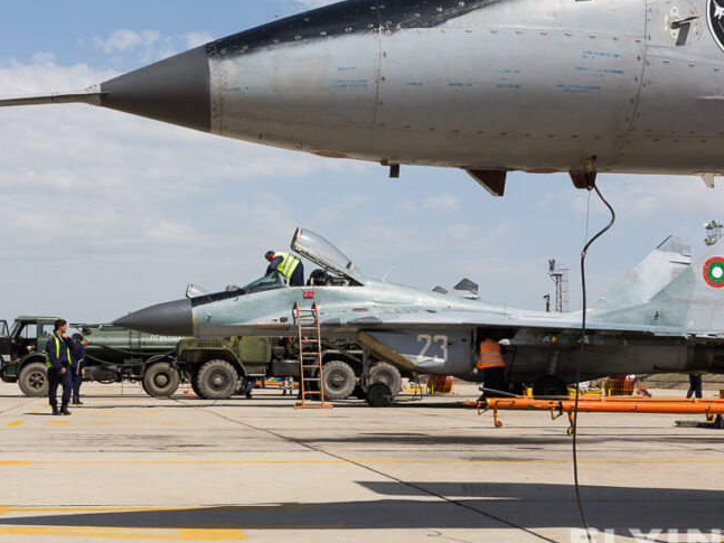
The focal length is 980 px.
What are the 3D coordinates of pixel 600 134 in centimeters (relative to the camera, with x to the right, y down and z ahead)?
(132, -76, 552)

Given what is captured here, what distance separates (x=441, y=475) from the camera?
8.72 meters

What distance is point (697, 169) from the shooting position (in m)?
5.94

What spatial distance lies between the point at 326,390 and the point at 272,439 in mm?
11082

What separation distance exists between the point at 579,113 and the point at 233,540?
9.75 ft

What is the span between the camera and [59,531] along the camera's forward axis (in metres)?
5.53

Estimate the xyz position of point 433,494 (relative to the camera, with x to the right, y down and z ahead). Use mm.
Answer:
(524, 1645, 7390)

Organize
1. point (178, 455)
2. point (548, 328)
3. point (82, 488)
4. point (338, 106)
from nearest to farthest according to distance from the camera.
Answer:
point (338, 106) < point (82, 488) < point (178, 455) < point (548, 328)

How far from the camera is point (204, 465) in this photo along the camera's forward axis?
9079 mm

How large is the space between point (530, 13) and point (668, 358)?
743 inches

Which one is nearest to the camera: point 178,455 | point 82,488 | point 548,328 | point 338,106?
point 338,106

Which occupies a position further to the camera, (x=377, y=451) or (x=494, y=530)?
(x=377, y=451)

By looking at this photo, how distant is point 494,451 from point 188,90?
739 cm

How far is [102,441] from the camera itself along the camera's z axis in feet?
38.1

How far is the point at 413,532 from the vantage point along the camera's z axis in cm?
570

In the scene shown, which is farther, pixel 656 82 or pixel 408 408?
pixel 408 408

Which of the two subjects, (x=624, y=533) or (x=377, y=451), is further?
(x=377, y=451)

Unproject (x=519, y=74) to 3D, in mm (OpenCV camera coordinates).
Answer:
(834, -1045, 5240)

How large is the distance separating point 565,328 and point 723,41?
54.8ft

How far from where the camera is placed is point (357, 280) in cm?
2148

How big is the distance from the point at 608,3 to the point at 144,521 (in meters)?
4.02

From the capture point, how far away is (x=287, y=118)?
202 inches

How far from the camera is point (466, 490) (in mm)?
7631
